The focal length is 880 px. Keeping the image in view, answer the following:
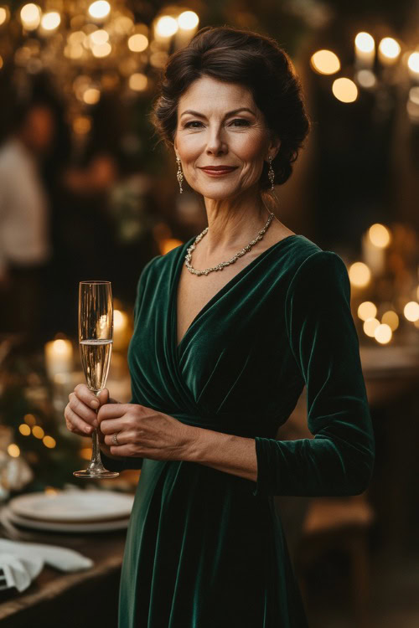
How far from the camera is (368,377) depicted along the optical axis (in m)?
4.57

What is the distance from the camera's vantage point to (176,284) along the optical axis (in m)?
1.58

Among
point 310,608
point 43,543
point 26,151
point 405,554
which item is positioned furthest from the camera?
point 26,151

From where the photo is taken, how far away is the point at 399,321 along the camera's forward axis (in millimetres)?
5488

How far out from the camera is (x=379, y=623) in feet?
13.6

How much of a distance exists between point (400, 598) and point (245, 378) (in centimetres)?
348

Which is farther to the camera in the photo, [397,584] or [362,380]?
[397,584]

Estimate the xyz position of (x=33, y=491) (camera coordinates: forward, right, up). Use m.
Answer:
(2.39, -0.48, -0.48)

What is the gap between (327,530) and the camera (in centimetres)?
348

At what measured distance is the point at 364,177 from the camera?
8.48 meters

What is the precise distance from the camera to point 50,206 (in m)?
6.80

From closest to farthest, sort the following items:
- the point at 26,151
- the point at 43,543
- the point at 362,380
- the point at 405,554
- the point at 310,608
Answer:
the point at 362,380, the point at 43,543, the point at 310,608, the point at 405,554, the point at 26,151

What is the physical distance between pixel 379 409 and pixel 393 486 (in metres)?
0.47

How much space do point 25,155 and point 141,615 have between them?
215 inches

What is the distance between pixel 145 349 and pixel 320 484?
0.40 metres

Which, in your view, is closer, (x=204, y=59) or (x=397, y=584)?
(x=204, y=59)

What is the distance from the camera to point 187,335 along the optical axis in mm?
1455

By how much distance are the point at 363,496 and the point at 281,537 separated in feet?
9.55

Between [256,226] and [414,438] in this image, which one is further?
[414,438]

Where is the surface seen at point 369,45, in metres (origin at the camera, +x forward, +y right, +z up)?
(4.32, 0.79, 1.32)

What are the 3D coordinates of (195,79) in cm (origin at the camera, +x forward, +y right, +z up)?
(145, -2, 39)

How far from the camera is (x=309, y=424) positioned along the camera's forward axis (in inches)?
53.5

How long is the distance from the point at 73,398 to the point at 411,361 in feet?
12.3
